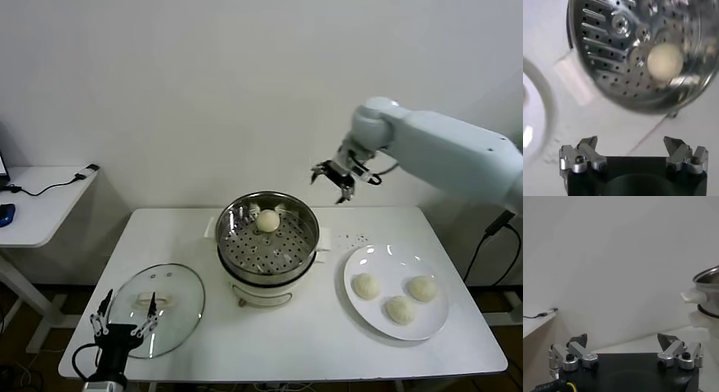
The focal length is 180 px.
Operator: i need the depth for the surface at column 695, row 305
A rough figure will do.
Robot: 72 cm
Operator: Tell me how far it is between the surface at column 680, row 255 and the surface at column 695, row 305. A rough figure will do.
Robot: 21 cm
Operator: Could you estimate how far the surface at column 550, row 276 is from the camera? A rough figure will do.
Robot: 73 cm
